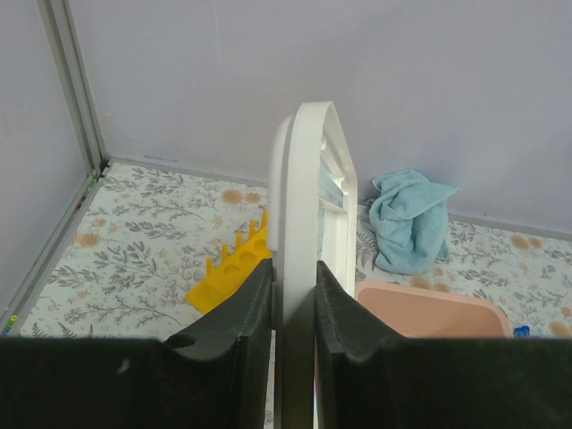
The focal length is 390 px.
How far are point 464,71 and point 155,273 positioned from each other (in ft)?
1.91

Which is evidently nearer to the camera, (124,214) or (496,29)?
(496,29)

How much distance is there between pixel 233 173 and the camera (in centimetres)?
78.3

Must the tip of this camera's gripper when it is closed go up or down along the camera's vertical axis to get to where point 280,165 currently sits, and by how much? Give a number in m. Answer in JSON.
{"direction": "up", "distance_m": 0.036}

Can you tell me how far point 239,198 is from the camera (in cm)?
75.0

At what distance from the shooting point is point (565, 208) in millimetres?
795

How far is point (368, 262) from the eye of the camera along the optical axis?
69.6cm

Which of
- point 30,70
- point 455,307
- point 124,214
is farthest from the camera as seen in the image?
point 124,214

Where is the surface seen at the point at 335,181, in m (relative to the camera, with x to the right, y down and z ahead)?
(0.028, -0.018, 0.216)

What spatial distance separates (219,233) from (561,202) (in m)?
0.71

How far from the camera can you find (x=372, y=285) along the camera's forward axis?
19.16 inches

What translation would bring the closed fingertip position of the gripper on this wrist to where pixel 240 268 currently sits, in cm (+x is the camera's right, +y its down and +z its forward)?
(-6.5, 5.5, 38.9)

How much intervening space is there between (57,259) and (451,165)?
70.6 cm

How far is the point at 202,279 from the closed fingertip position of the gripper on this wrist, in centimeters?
49.7

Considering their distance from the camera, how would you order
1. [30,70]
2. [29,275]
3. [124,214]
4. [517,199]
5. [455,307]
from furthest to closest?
[517,199] > [124,214] > [29,275] > [30,70] > [455,307]

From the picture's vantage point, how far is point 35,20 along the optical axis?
0.54 metres

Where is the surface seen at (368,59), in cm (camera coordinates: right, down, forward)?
(12.9, -24.0, 59.2)

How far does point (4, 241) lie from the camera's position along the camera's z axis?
0.54 m

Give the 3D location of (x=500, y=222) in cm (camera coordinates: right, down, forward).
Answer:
(47.6, 1.7, 82.9)

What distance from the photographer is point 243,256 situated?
55.2 centimetres

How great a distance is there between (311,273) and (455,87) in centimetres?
60.7

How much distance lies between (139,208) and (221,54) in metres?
0.30

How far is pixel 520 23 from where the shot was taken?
536mm

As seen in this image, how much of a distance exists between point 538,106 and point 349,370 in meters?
0.75

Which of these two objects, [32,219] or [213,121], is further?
[213,121]

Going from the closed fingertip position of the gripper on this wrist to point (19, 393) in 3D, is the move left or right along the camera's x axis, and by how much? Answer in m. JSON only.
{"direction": "left", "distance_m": 0.025}

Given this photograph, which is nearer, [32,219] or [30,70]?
[30,70]
